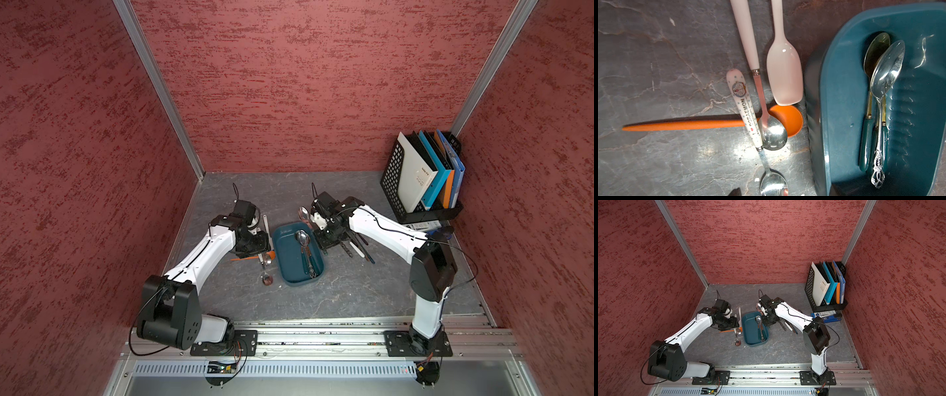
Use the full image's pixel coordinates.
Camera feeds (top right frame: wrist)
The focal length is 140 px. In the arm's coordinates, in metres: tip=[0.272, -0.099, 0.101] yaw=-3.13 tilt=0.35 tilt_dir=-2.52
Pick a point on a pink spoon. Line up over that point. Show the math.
Pink spoon: at (783, 76)
Spot straight below the gripper: (767, 142)
Error right in the image: about 0.021 m
Error up in the image: about 0.071 m
Image right, in the arm's axes = (cos(yaw), sin(yaw)) = (cos(-3.13), sin(-3.13)) = (-1.000, -0.012)
Image up, in the arm's axes = (-sin(yaw), cos(yaw)) = (0.012, -1.000)
Move = error right * image right + error up * image up = 0.021 * (-1.000, -0.012) + 0.071 * (0.012, -1.000) = (-0.020, -0.071) m
Goal = tip + move = (0.272, -0.099) + (-0.020, -0.071) = (0.252, -0.170) m
Distance to move = sqrt((-0.020)^2 + (-0.071)^2) = 0.074 m
Lined up already (within 0.02 m)? 0.074 >= 0.02, so no
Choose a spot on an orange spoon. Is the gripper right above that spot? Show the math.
Orange spoon: at (695, 124)
Spot straight below the gripper: (767, 142)
Error right in the image: about -0.072 m
Error up in the image: about 0.027 m
Image right, in the arm's axes = (cos(yaw), sin(yaw)) = (cos(-3.13), sin(-3.13)) = (-1.000, -0.012)
Image up, in the arm's axes = (-sin(yaw), cos(yaw)) = (0.012, -1.000)
Move = error right * image right + error up * image up = -0.072 * (-1.000, -0.012) + 0.027 * (0.012, -1.000) = (0.072, -0.026) m
Goal = tip + move = (0.272, -0.099) + (0.072, -0.026) = (0.344, -0.125) m
Distance to move = sqrt(0.072^2 + (-0.026)^2) = 0.077 m
Lined up (within 0.02 m)? 0.077 >= 0.02, so no
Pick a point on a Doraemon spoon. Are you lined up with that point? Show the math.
Doraemon spoon: at (745, 112)
Spot straight below the gripper: (767, 142)
Error right in the image: about -0.022 m
Error up in the image: about 0.039 m
Image right, in the arm's axes = (cos(yaw), sin(yaw)) = (cos(-3.13), sin(-3.13)) = (-1.000, -0.012)
Image up, in the arm's axes = (-sin(yaw), cos(yaw)) = (0.012, -1.000)
Move = error right * image right + error up * image up = -0.022 * (-1.000, -0.012) + 0.039 * (0.012, -1.000) = (0.022, -0.039) m
Goal = tip + move = (0.272, -0.099) + (0.022, -0.039) = (0.294, -0.138) m
Distance to move = sqrt(0.022^2 + (-0.039)^2) = 0.045 m
Lined up (within 0.02 m)? 0.045 >= 0.02, so no
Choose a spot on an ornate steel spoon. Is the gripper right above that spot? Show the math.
Ornate steel spoon: at (886, 76)
Spot straight below the gripper: (767, 142)
Error right in the image: about 0.156 m
Error up in the image: about 0.068 m
Image right, in the arm's axes = (cos(yaw), sin(yaw)) = (cos(-3.13), sin(-3.13)) = (-1.000, -0.012)
Image up, in the arm's axes = (-sin(yaw), cos(yaw)) = (0.012, -1.000)
Move = error right * image right + error up * image up = 0.156 * (-1.000, -0.012) + 0.068 * (0.012, -1.000) = (-0.155, -0.070) m
Goal = tip + move = (0.272, -0.099) + (-0.155, -0.070) = (0.117, -0.169) m
Distance to move = sqrt((-0.155)^2 + (-0.070)^2) = 0.170 m
Lined up (within 0.02 m)? 0.170 >= 0.02, so no
